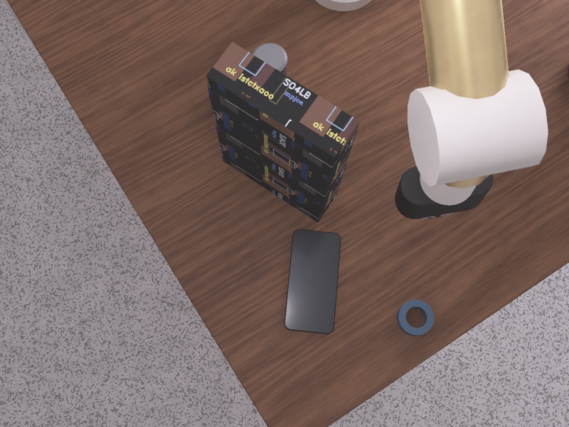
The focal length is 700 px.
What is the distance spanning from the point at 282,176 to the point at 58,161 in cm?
114.1

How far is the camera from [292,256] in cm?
108.9

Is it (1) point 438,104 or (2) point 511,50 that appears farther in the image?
(2) point 511,50

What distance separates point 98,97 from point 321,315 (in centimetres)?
51.1

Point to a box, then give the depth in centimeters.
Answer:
(279, 131), 85.0 centimeters

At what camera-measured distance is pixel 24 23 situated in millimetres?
1194

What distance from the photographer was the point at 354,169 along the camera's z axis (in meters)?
1.136

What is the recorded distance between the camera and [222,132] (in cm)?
99.6

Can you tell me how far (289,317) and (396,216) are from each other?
0.771 ft

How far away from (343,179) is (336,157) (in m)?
0.301

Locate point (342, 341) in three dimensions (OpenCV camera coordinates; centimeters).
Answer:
(8.8, 19.4, 106.5)

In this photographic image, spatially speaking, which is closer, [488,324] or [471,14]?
[471,14]

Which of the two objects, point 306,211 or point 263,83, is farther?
point 306,211

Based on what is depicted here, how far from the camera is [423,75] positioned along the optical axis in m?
1.181

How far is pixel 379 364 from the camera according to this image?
1057 mm

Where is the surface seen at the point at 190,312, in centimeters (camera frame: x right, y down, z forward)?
(-24.7, 26.0, 185.8)

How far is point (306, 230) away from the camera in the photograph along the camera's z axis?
3.609 feet

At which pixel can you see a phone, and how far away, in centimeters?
(313, 282), 107.9 centimeters

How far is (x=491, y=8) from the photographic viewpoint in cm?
66.9
